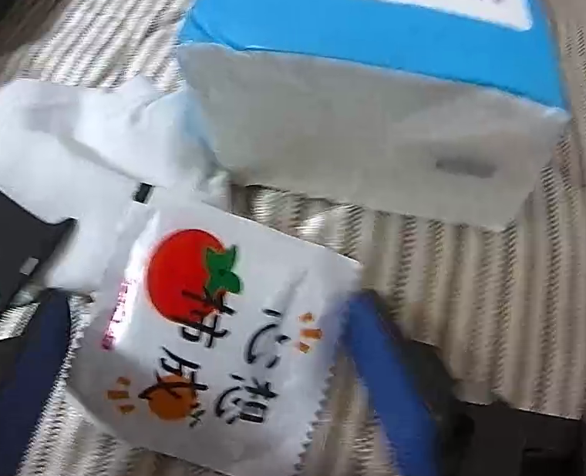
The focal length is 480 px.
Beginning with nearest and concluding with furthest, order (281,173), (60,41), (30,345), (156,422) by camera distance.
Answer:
(30,345), (156,422), (281,173), (60,41)

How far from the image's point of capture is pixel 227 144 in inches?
4.82

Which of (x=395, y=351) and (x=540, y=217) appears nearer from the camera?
(x=395, y=351)

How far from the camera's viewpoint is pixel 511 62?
0.09 metres

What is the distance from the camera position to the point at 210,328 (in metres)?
0.11

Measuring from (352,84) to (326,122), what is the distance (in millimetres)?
15

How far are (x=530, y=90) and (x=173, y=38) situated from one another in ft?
0.47

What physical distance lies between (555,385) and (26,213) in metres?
0.16

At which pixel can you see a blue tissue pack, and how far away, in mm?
(372, 35), 91 mm

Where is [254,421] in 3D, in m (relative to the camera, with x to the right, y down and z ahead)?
(-0.008, 0.046, 0.112)

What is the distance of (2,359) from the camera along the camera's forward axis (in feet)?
0.25

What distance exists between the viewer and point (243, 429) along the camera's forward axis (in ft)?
0.36

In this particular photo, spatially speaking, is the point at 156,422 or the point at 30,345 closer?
the point at 30,345

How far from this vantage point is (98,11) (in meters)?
0.19

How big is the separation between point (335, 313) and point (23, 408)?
76 mm

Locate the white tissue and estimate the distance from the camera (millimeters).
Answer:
(78, 142), 119 millimeters

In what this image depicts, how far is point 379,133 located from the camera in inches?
4.19

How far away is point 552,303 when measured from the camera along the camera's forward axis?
12.7 cm

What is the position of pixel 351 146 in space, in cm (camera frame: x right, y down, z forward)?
(1.5, -2.2, 11.3)
